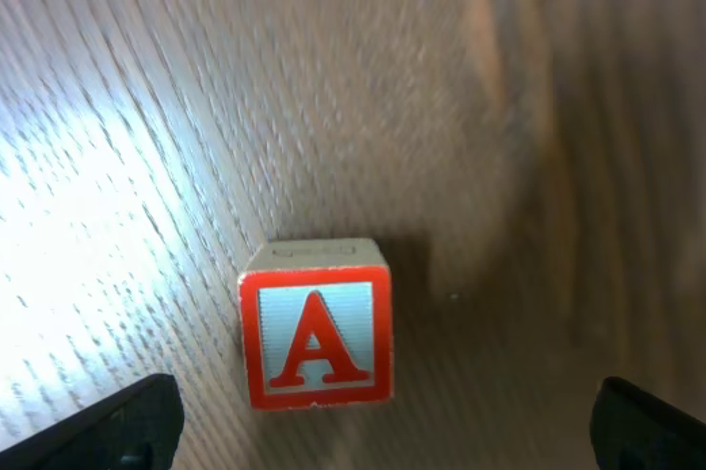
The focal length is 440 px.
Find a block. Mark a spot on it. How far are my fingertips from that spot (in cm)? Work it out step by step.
Where the fingertips would meet: at (379, 400), depth: about 9.5 cm
Block: at (315, 283), depth: about 8.6 cm
Ahead = object depth - fingertip depth = 8.6 - 9.5 = -0.9 cm
Right of the fingertips: about -1.2 cm
Down from the fingertips: about -2.6 cm
Straight-line distance = sqrt(ahead^2 + right^2 + down^2) = sqrt((-0.9)^2 + (-1.2)^2 + (-2.6)^2) = 3.0 cm
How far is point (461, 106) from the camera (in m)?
0.112
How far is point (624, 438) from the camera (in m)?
0.083
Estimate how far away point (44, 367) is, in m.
0.111
